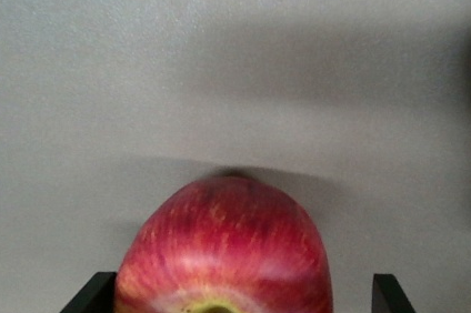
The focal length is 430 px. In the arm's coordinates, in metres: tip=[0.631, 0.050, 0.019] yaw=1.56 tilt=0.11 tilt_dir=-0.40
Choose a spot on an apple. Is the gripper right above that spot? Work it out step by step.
Apple: pixel (222, 301)
Spot straight below the gripper: (245, 297)
Gap right in the picture ≈ -0.002 m
Gap up in the picture ≈ 0.022 m
Picture right, in the arm's axes = (cos(yaw), sin(yaw)) = (cos(1.56), sin(1.56)) = (0.011, 1.000)
Picture up, in the arm's axes = (-sin(yaw), cos(yaw)) = (-1.000, 0.011)
Move = gap right × picture right + gap up × picture up = -0.002 × (0.011, 1.000) + 0.022 × (-1.000, 0.011) = (-0.022, -0.002) m
Goal = tip + move = (0.631, 0.050) + (-0.022, -0.002) = (0.609, 0.048) m
Distance to move = √((-0.022)² + (-0.002)²) = 0.022 m
Lined up (within 0.02 m)? 0.022 ≥ 0.02, so no
